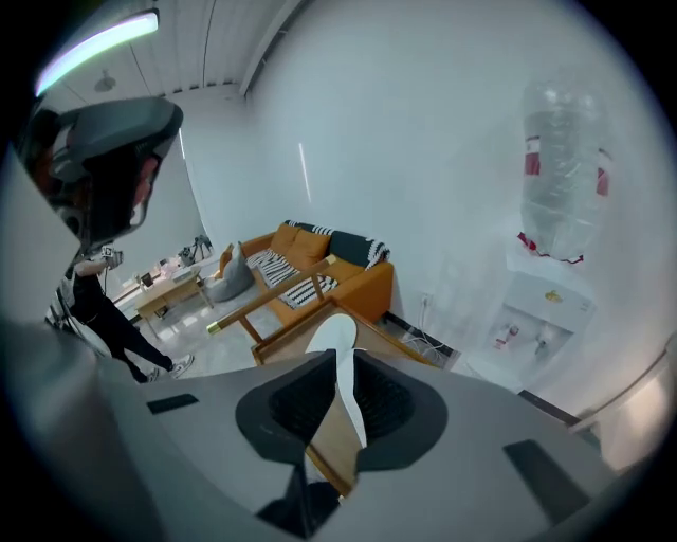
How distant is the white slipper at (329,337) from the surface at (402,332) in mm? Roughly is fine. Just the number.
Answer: 924
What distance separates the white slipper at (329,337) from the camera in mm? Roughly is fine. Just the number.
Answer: 382
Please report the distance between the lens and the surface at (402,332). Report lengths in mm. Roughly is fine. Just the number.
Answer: 1109
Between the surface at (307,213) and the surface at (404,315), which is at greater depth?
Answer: surface at (307,213)
